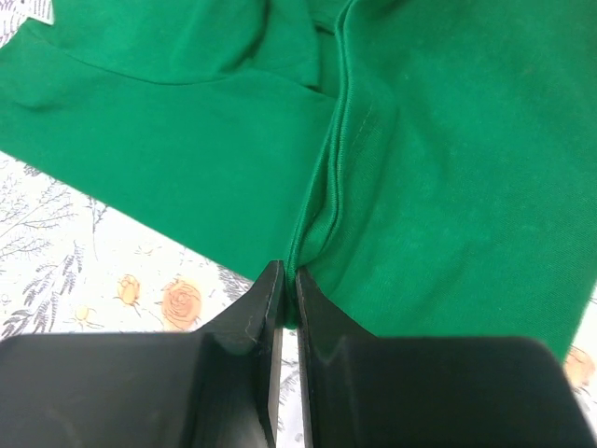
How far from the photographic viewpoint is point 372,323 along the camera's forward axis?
0.580ft

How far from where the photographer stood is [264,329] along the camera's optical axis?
8.5cm

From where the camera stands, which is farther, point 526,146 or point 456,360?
point 526,146

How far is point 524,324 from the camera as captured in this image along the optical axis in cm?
17.0

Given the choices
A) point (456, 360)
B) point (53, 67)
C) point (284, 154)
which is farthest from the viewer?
point (53, 67)

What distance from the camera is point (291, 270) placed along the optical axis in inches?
5.77

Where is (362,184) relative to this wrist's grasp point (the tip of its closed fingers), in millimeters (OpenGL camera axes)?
(35, 38, -25)

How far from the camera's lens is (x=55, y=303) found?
0.812ft

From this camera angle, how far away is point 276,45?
8.72 inches

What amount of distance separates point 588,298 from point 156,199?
238mm

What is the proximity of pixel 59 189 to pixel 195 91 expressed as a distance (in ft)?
0.412

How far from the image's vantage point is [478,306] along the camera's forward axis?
0.173 meters

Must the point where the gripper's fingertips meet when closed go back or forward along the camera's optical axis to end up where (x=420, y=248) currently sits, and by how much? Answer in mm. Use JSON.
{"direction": "forward", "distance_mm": 29}

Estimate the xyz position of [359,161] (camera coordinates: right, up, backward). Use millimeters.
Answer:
(33, 31, -174)

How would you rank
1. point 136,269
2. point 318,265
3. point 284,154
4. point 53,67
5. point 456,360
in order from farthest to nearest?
1. point 53,67
2. point 136,269
3. point 284,154
4. point 318,265
5. point 456,360

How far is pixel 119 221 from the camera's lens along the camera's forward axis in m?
0.244

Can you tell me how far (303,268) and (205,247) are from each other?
0.320ft

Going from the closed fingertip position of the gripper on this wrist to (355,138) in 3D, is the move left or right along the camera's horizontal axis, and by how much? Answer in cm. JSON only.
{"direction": "right", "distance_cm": 3.2}

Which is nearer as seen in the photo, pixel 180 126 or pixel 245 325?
pixel 245 325

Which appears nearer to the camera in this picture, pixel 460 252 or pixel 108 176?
pixel 460 252

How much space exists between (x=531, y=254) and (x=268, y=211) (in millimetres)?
135

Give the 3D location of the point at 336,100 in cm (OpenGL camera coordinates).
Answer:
(2.6, 7.2, -20.8)

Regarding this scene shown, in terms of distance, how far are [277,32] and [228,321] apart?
0.643 ft

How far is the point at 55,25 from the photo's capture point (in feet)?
0.899

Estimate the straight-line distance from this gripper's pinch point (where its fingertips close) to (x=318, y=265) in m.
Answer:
0.020

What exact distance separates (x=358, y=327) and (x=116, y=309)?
0.201 metres

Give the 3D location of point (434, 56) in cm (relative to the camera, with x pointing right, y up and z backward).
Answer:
(7.4, 8.9, -18.9)
